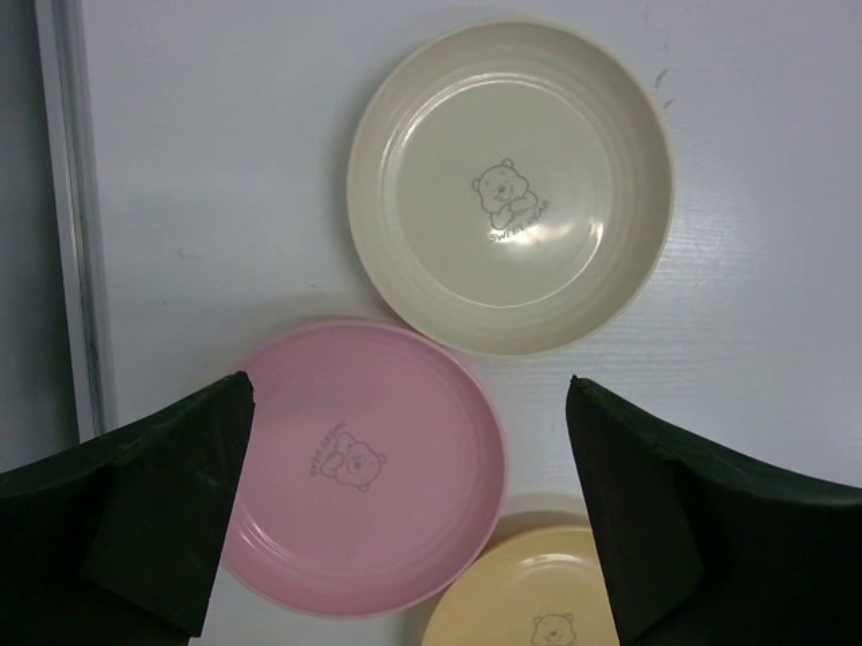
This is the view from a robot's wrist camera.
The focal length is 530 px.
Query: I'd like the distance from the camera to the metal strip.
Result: ~317 millimetres
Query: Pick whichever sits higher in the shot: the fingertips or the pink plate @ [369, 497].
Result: the fingertips
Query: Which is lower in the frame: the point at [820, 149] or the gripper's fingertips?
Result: the gripper's fingertips
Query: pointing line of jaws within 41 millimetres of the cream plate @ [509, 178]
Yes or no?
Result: no
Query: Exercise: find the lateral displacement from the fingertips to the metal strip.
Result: 206 millimetres to the left
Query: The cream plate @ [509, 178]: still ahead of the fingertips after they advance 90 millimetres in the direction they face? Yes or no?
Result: yes
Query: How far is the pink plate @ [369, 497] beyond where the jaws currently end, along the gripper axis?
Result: ~57 millimetres
